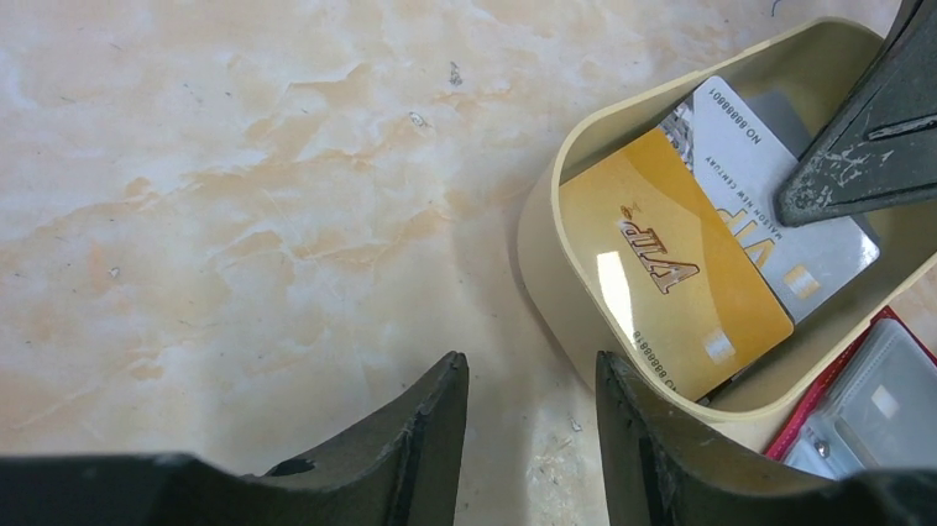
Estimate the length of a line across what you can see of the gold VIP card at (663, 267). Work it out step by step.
Real size ≈ 8.7 cm
Endpoints: (595, 166), (735, 372)
Size in pixels = sqrt((735 - 595)^2 + (372 - 166)^2) = 249 px
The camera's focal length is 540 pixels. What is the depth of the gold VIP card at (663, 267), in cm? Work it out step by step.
Distance from the camera = focal length * real size / size in pixels = 540 * 8.7 / 249 = 18.9 cm
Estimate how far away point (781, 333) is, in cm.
18.7
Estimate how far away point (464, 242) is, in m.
0.180
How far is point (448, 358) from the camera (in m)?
0.138
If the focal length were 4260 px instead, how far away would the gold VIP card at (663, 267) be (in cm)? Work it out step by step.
Distance from the camera = focal length * real size / size in pixels = 4260 * 8.7 / 249 = 148.8 cm
